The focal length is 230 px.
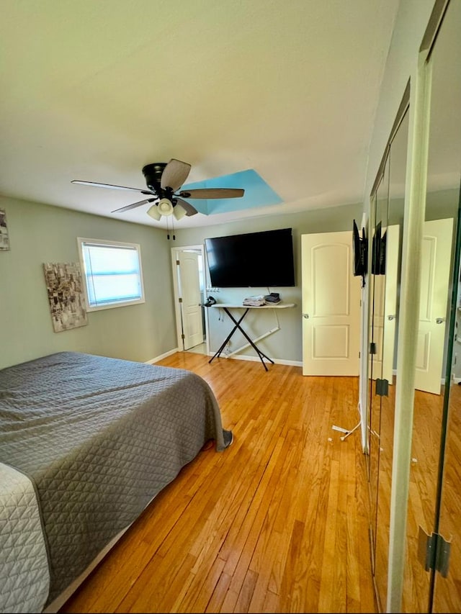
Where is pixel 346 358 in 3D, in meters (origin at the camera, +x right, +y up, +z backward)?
(1.54, -0.68, -3.09)

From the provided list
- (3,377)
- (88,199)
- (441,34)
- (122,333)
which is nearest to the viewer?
(441,34)

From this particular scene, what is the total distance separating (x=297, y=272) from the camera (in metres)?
3.47

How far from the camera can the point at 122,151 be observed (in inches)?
63.1

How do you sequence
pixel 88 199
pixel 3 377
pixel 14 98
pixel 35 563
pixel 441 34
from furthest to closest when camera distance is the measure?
pixel 88 199, pixel 3 377, pixel 14 98, pixel 35 563, pixel 441 34

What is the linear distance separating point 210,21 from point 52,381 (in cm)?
244

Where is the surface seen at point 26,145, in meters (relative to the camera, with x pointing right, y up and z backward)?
(-1.30, 1.03, -1.48)

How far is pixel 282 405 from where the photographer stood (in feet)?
8.31

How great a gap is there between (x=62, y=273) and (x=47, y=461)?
2326 millimetres

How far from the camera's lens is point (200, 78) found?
1.04 meters

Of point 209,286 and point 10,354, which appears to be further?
point 209,286

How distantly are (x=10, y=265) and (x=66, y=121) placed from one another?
1.77 metres

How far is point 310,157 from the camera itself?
5.79ft

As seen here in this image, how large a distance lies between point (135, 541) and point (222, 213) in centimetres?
332

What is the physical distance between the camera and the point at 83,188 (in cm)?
216

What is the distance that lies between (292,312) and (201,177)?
2309 mm

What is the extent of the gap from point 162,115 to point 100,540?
214 centimetres

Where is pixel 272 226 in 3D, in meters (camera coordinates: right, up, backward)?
(0.64, 1.23, -3.55)

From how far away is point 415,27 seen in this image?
60 centimetres

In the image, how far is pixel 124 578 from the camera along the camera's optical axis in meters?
0.61

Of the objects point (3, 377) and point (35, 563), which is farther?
point (3, 377)

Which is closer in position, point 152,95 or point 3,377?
point 152,95

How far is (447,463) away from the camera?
68 cm
